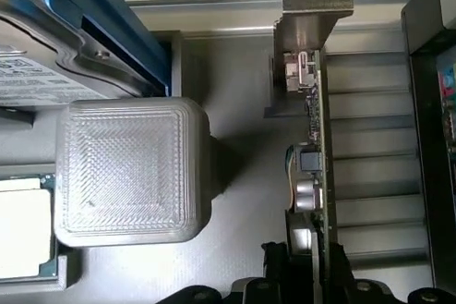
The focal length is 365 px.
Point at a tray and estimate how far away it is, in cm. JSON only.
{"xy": [240, 199], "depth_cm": 20.7}
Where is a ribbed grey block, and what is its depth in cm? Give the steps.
Position in the image: (129, 171)
Edges: (129, 99), (134, 244)
Apparent span = sqrt((134 - 129)^2 + (244 - 99)^2) = 145 px
Physical span ≈ 2.8 cm
Distance from the camera = focal length * physical span / apparent span = 365 * 2.8 / 145 = 7.0 cm
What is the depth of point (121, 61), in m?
0.14
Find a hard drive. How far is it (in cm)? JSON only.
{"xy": [27, 69], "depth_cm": 12.4}
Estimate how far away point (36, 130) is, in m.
0.21
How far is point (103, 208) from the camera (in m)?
0.07
